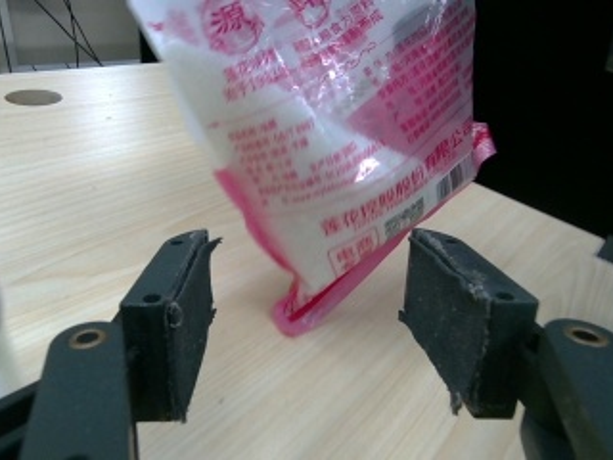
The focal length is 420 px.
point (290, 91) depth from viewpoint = 15.0 cm
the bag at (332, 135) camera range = 15.7 cm
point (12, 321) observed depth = 17.5 cm
